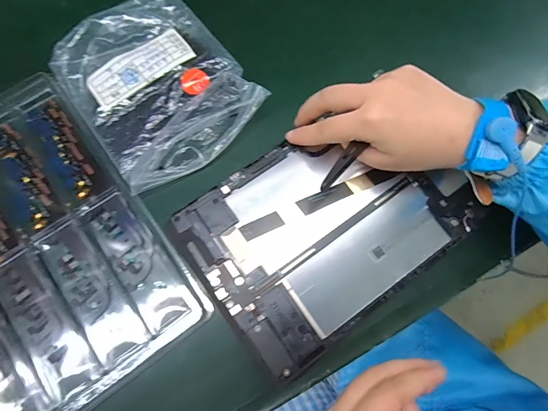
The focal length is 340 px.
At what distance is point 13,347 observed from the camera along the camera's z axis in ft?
0.848

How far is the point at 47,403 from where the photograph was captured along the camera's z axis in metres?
0.251

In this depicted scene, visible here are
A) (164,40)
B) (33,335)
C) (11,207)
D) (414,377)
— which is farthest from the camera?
(164,40)

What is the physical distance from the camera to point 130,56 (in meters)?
0.316

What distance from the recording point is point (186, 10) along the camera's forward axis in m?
0.336

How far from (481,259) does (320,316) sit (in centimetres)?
15.1

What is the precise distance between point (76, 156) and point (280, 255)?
0.676 feet

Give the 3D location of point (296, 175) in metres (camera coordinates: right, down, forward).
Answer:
(0.018, -0.024, 0.278)

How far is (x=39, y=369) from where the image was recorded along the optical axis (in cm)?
25.9

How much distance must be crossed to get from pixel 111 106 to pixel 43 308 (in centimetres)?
17.9

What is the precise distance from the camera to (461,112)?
22.7 cm

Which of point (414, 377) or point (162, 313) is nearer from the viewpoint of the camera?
point (414, 377)

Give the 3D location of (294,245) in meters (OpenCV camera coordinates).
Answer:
(0.016, 0.031, 0.265)

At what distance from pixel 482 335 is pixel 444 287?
0.885m

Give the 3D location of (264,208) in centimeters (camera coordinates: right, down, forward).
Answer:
(-0.7, 0.2, 27.3)

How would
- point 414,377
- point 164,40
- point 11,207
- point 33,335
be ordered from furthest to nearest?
point 164,40, point 11,207, point 33,335, point 414,377

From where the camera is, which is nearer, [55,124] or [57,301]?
[57,301]

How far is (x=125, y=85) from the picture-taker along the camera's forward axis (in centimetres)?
31.3

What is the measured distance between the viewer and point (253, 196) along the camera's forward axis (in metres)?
0.276

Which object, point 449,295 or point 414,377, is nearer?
point 414,377

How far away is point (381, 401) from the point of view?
194 mm

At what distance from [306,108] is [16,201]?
0.259 meters

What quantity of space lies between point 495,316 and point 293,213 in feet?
3.254
